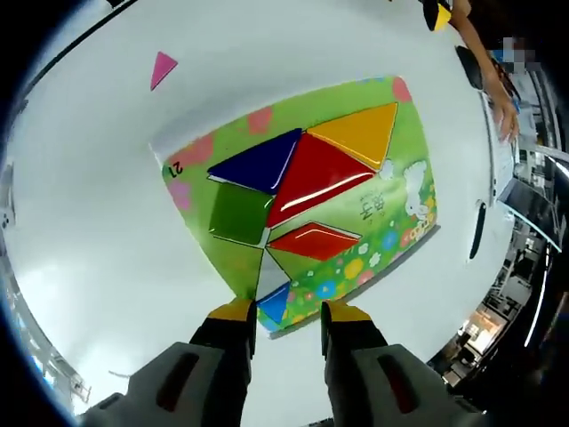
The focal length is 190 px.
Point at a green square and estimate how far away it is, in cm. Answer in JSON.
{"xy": [240, 213], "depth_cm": 11.2}
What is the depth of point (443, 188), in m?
0.185
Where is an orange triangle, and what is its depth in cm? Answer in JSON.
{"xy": [360, 133], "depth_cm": 11.8}
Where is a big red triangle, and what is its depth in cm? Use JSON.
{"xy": [321, 173], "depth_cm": 11.8}
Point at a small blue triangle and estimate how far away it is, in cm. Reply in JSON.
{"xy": [258, 168], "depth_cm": 10.8}
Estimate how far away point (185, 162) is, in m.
0.096
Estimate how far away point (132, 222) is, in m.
0.118
